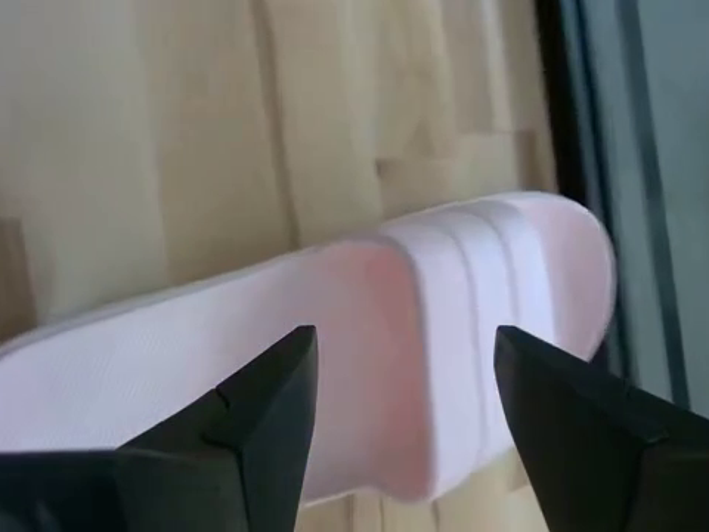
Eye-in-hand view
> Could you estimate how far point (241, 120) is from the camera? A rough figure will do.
7 inches
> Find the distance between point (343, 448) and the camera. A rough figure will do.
7 inches
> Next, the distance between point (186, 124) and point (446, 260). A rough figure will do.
4 inches
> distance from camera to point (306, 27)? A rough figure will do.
8 inches
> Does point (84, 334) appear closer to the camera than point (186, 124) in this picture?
yes
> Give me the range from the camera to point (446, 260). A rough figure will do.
6 inches
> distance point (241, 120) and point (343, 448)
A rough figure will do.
5 inches
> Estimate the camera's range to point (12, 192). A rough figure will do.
6 inches
